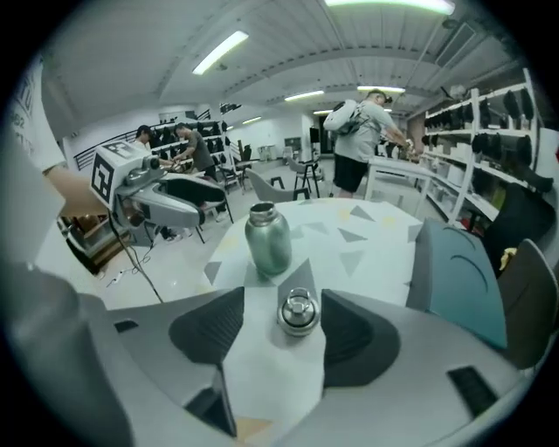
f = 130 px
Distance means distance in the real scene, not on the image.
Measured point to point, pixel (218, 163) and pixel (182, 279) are 3.033 m apart.
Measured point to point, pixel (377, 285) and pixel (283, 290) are 0.159 m apart.
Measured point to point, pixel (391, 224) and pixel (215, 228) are 1.978 m apart.
